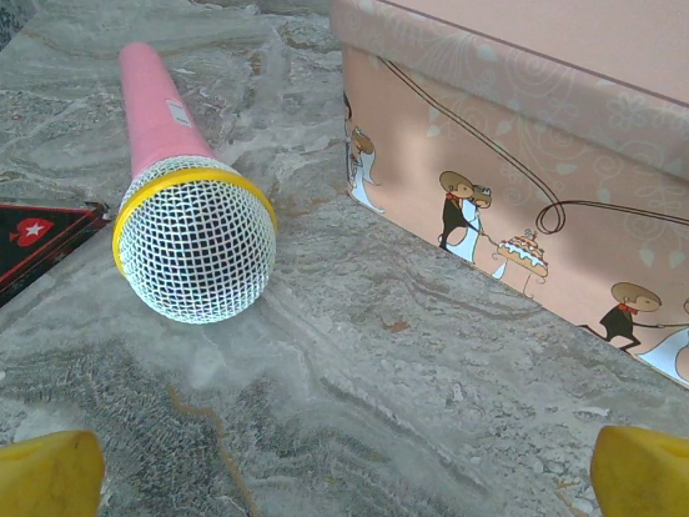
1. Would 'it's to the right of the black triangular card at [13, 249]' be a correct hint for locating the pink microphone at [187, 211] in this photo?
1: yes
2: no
1
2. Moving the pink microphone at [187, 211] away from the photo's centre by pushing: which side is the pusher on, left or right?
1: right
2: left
1
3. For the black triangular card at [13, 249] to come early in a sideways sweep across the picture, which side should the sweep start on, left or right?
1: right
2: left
2
